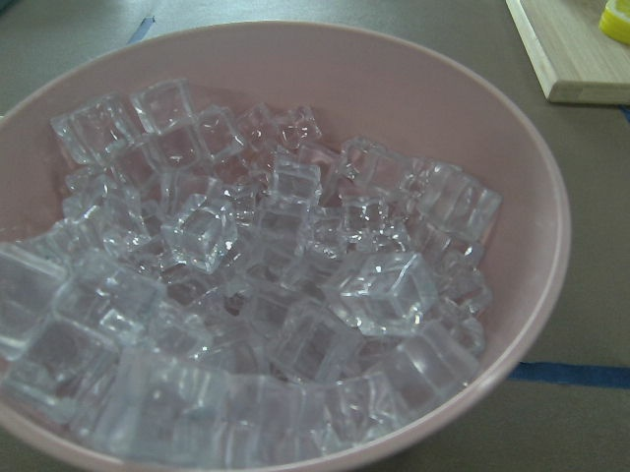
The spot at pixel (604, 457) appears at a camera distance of 184 mm.
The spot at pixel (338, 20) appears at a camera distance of 425 mm.
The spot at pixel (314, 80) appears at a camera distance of 233 mm.
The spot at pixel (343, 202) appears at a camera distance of 223 mm.
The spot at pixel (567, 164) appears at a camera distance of 296 mm.
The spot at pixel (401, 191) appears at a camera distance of 215 mm.
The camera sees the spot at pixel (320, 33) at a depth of 219 mm.
